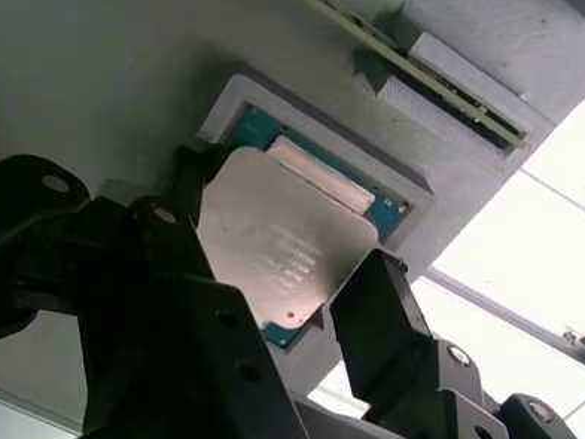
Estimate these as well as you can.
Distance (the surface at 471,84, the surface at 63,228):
8 cm
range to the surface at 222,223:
15 cm
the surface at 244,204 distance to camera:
14 cm
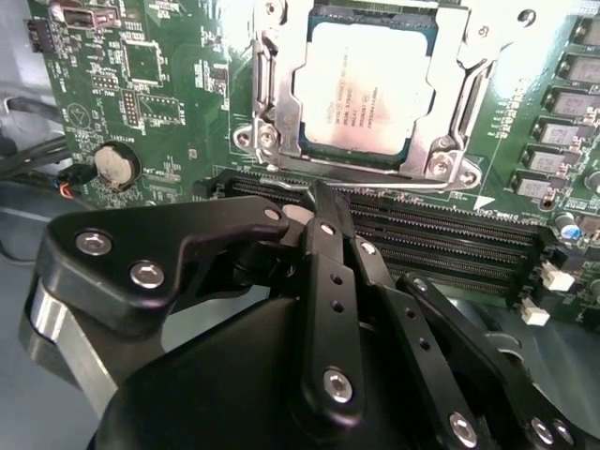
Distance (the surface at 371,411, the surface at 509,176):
11 cm
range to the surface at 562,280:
14 cm
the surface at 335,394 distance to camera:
6 cm
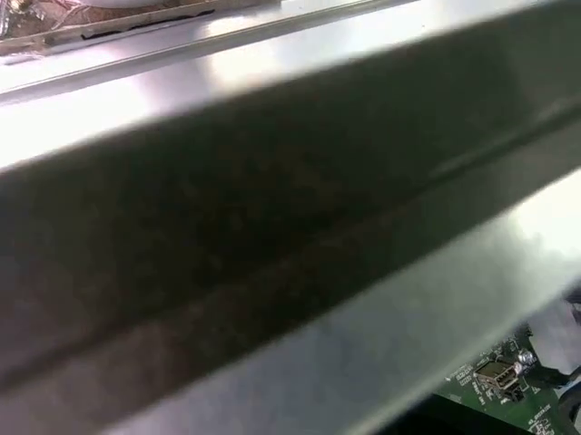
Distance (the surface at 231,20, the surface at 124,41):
6 cm
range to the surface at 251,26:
22 cm
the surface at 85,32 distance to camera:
19 cm
